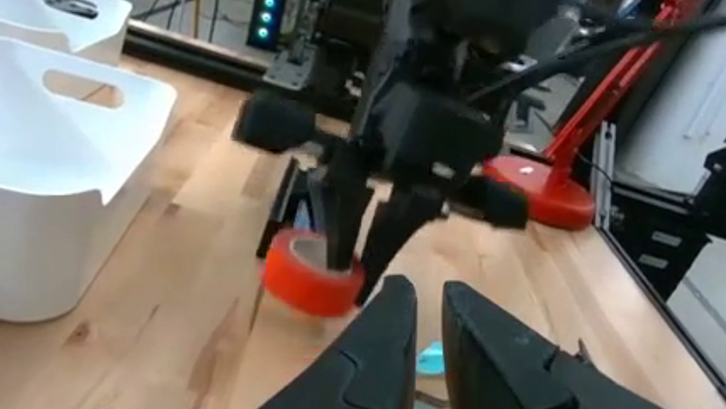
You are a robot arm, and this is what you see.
What's nearer the camera in this picture, pixel (604, 306) or pixel (60, 367)?
Answer:
pixel (60, 367)
